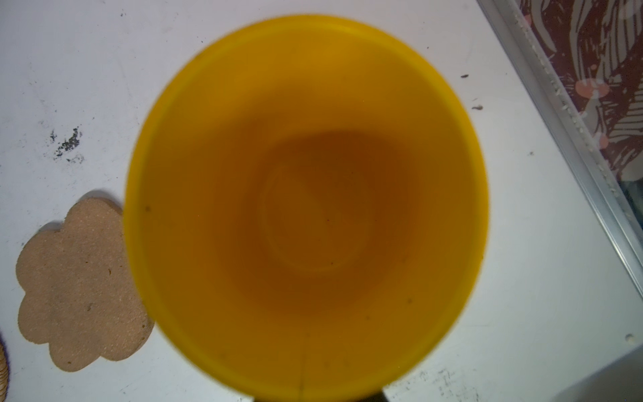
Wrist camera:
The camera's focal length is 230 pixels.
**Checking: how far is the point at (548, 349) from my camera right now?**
around 16.9 cm

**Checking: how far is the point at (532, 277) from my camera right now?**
around 16.9 cm

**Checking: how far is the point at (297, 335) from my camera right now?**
around 6.4 cm

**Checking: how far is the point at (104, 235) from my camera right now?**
around 17.7 cm

